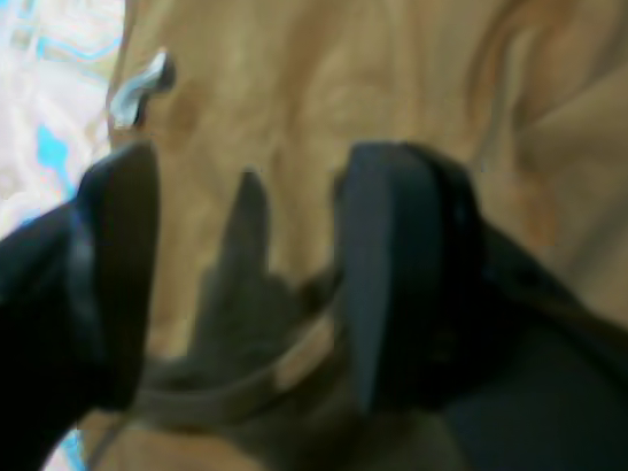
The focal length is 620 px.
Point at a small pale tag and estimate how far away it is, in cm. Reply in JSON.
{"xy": [139, 87], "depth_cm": 22.4}
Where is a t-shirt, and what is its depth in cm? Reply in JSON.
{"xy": [560, 91], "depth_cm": 19.6}
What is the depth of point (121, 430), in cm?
23.6
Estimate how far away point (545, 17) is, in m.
0.195
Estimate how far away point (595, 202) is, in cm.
19.0
